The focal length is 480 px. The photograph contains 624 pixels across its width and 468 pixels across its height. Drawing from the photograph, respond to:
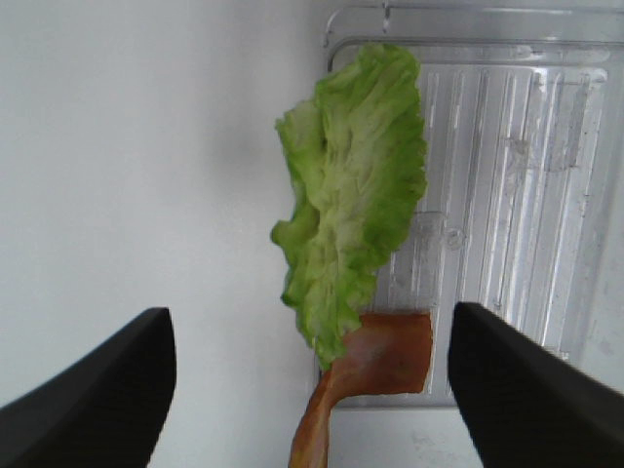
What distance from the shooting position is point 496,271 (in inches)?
9.17

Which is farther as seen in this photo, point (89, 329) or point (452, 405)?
point (452, 405)

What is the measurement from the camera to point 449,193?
0.223m

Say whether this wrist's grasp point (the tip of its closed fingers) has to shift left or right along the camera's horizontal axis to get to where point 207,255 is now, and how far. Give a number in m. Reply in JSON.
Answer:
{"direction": "left", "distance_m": 0.048}

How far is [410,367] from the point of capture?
23.7 cm

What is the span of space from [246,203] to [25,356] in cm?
13.0

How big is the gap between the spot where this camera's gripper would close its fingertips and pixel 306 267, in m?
0.026

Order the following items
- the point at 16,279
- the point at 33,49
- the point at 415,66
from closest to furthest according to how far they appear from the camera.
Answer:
the point at 415,66
the point at 33,49
the point at 16,279

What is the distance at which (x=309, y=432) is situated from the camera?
0.160 m

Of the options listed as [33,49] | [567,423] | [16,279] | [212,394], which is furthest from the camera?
[212,394]

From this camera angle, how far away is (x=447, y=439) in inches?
10.12

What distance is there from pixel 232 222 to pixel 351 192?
0.063m

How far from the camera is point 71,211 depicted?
216 millimetres

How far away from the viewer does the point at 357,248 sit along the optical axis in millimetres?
208

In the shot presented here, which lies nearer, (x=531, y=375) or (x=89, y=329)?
(x=531, y=375)

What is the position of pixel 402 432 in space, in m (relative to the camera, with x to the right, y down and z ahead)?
(0.048, 0.115, 0.255)

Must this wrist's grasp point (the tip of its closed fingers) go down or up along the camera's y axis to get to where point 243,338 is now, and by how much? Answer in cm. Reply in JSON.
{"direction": "down", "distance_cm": 3.0}

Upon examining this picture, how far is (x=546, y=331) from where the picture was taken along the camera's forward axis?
0.242 meters

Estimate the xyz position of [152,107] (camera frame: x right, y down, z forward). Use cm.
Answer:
(-6.7, -4.5, 20.7)

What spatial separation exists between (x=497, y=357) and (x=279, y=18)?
16.0cm

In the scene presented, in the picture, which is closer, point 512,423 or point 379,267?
point 512,423

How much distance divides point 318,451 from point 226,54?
15.9 centimetres

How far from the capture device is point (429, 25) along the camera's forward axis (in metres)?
0.205

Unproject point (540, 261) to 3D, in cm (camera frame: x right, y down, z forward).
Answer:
(11.0, 2.4, 23.3)

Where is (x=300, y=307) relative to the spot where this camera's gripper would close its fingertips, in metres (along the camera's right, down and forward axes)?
(-0.003, -0.005, 0.015)

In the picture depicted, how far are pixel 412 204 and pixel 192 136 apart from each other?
0.338ft
